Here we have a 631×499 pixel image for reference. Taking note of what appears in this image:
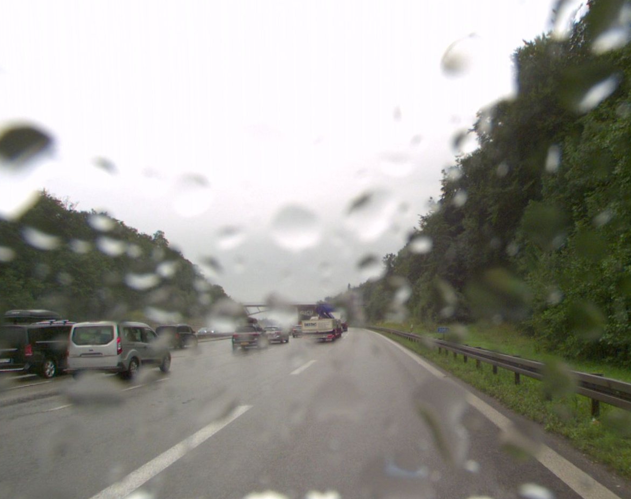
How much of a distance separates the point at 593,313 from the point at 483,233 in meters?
37.3

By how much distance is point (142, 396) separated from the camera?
11.6 meters

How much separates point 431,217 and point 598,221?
54.2 metres

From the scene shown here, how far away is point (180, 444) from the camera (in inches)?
259

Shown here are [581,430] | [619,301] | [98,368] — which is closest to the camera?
[581,430]

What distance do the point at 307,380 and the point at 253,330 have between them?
20.2 meters

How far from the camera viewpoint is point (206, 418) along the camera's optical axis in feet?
27.9

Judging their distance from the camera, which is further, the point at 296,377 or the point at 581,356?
the point at 581,356

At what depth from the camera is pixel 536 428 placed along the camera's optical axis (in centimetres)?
655

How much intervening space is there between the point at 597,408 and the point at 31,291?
299 feet

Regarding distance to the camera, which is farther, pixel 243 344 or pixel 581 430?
pixel 243 344

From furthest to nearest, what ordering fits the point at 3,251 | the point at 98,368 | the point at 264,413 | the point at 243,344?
1. the point at 3,251
2. the point at 243,344
3. the point at 98,368
4. the point at 264,413

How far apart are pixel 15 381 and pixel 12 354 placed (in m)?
0.81

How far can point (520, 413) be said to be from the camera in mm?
7773

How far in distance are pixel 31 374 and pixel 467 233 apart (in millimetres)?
59168

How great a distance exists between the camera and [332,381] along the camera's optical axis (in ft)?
43.6

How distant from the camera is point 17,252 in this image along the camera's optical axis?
282 feet

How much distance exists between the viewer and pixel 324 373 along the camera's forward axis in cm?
1567

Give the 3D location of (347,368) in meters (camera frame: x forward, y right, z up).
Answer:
(16.76, 1.11, -3.90)

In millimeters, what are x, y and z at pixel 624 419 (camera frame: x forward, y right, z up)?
(6531, 4276, -2296)

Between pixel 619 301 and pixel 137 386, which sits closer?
pixel 137 386

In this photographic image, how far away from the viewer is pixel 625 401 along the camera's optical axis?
5.29 meters

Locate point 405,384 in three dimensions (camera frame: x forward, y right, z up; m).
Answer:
(12.16, 2.20, -3.24)
